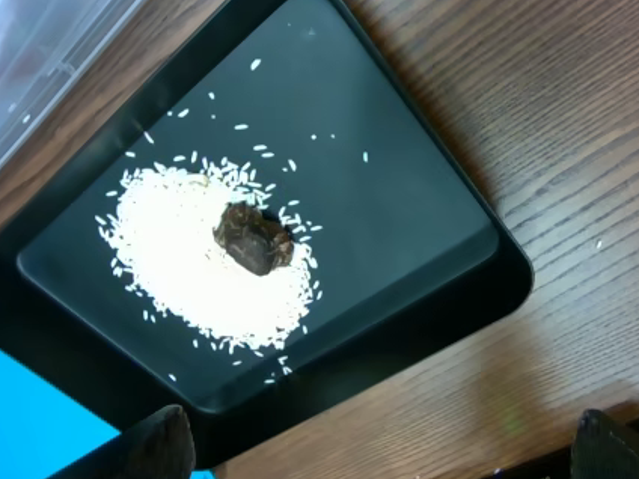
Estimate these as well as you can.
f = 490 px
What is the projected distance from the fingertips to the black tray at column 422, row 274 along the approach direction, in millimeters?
184 mm
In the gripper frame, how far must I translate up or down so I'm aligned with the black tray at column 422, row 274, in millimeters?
58 mm down
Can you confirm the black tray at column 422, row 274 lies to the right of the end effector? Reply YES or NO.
YES
